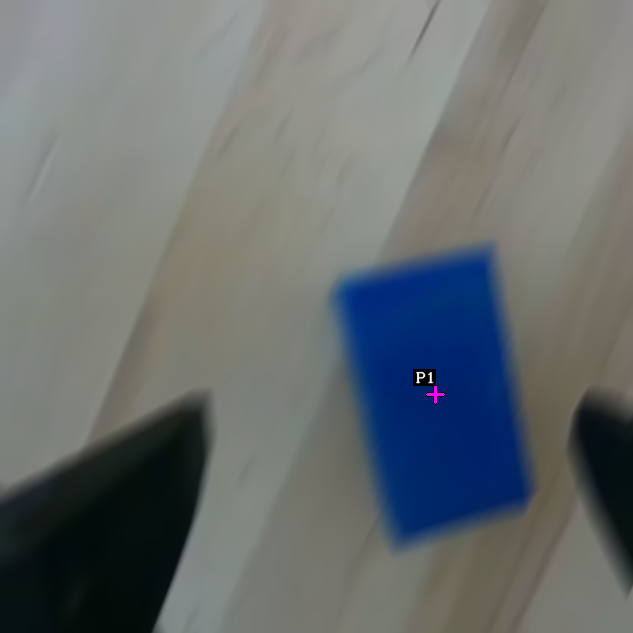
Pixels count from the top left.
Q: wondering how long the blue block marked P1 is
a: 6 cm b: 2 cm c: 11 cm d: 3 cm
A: a
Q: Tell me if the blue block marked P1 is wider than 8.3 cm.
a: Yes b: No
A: b
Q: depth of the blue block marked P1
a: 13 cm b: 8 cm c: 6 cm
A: a
